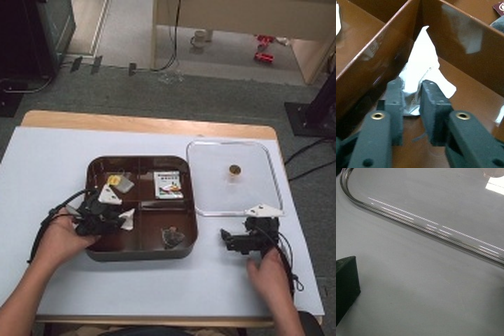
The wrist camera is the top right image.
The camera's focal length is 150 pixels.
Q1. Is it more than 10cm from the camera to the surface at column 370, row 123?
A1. nope

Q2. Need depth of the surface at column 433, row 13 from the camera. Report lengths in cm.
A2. 10.1

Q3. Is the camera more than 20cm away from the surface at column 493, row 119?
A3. nope

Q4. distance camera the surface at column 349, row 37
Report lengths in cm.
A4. 12.5

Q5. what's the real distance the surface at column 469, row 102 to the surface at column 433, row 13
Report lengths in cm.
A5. 7.1

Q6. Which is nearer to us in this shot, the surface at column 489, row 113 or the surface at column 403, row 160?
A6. surface at column 403, row 160

